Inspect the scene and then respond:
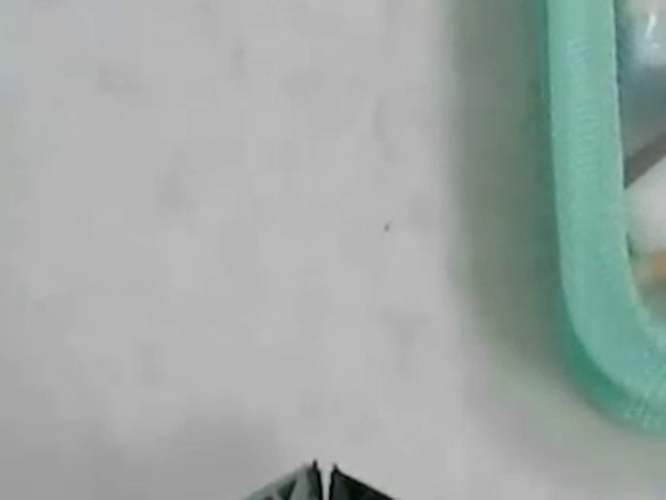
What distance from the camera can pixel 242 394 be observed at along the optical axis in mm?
175

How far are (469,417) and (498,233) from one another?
3.9 cm

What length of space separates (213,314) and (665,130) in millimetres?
102

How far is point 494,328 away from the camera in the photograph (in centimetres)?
17.5

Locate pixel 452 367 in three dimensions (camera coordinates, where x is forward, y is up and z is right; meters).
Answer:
(0.174, -0.024, 0.024)

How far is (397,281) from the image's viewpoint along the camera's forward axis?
179 millimetres

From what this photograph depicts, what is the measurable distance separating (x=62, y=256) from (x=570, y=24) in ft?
0.370

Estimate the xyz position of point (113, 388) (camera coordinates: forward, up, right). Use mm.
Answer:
(176, -28, -44)

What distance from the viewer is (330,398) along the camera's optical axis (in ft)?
0.569

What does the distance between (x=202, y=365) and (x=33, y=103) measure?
68 mm

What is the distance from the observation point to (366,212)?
0.183m

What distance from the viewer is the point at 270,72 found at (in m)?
0.193

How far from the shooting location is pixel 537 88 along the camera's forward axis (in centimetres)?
19.1

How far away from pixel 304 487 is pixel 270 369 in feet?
0.184

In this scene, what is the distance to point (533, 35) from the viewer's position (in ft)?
0.625

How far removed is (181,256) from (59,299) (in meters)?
0.026

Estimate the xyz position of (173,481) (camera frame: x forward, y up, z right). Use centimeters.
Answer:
(17.1, -4.6, -3.2)

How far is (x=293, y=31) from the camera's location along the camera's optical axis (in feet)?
0.639
